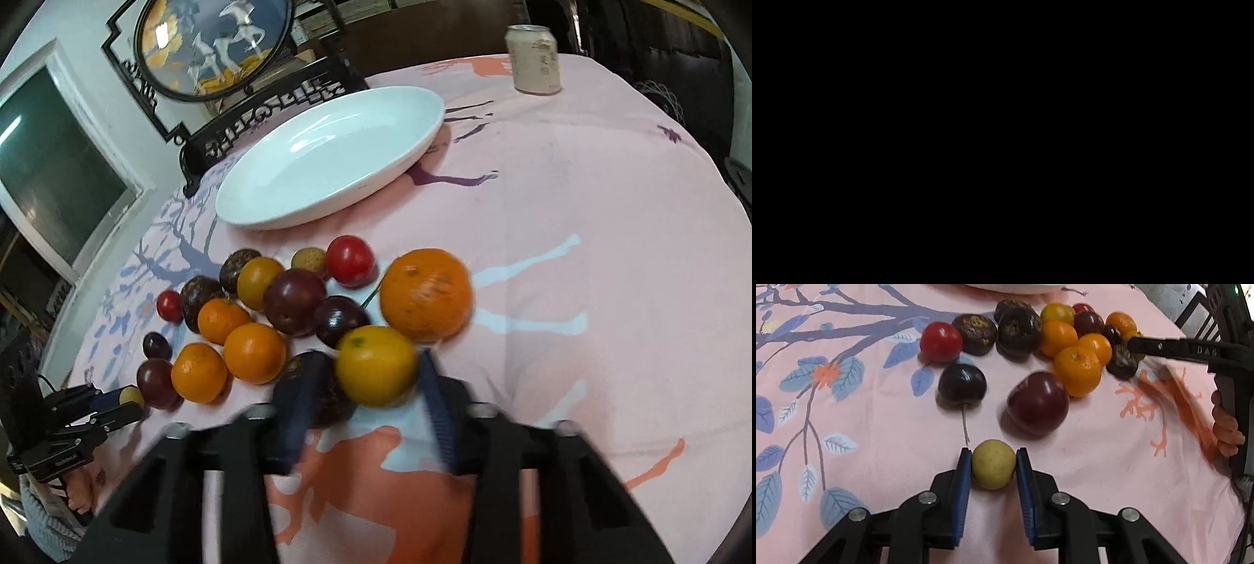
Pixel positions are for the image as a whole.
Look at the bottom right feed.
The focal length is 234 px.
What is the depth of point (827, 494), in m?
0.096
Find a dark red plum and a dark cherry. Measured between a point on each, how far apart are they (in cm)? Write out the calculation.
Dark red plum: pixel (1038, 403), depth ≈ 13.2 cm
Dark cherry: pixel (962, 384), depth ≈ 14.1 cm
Difference across the image ≈ 4.6 cm
Depth difference = 14.1 − 13.2 = 0.9 cm
Straight-line distance = √(difference across the image² + depth difference²) = √(4.6² + 0.9²) = 4.7 cm
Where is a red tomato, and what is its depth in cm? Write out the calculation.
Position in the image: (940, 341)
Opposite edges: (941, 321), (941, 365)
Size in pixels = 365 − 321 = 44 px
True size ≈ 3.2 cm
Depth = focal length × true size ÷ size in pixels = 234 × 3.2 ÷ 44 = 17.0 cm
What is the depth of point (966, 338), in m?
0.180
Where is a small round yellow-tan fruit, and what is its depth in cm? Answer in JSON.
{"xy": [993, 470], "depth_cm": 10.7}
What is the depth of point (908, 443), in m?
0.130
